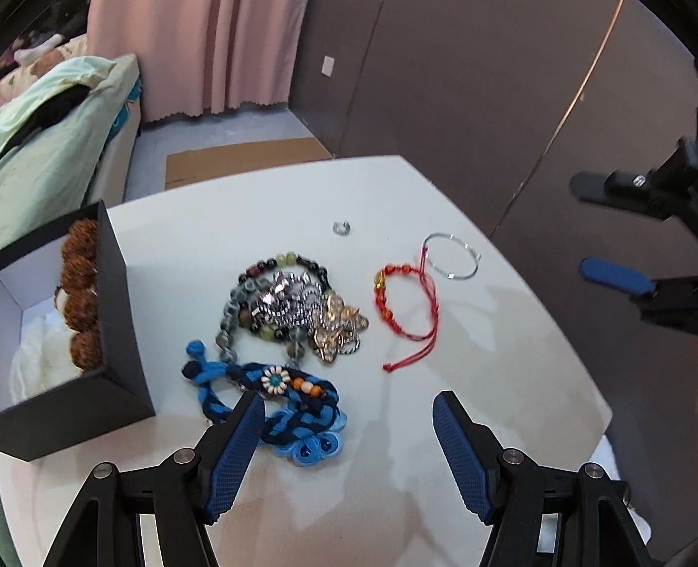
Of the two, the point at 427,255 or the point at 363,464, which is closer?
the point at 363,464

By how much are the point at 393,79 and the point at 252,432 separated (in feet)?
3.215

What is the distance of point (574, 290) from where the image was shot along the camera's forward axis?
471 millimetres

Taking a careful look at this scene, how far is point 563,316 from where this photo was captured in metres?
0.500

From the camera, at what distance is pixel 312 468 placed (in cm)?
12.6

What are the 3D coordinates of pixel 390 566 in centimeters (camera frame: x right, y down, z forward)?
(2.1, 13.6, 9.8)

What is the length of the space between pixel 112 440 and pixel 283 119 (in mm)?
1632

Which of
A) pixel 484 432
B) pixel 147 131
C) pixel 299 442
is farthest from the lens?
pixel 147 131

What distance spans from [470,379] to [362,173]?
22.3cm

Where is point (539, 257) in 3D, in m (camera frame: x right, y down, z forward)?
(0.391, -0.062, 0.537)

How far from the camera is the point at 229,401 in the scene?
13.8 centimetres

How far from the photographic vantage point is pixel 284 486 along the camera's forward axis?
11.8cm

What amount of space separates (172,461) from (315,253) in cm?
17.1

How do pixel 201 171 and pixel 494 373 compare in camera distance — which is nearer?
pixel 494 373

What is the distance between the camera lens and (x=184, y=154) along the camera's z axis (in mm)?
1060

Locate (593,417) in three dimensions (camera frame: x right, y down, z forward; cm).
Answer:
(20.3, 10.3, 17.0)

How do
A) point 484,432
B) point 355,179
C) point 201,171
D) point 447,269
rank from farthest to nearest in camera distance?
point 201,171, point 355,179, point 447,269, point 484,432

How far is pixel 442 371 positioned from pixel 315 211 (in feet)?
0.522

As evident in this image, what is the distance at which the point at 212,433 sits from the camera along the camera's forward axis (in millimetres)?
77

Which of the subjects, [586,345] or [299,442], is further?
[586,345]

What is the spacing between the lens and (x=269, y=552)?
0.094 meters

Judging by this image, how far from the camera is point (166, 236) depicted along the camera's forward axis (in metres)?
0.197

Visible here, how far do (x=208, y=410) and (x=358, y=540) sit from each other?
0.321 feet
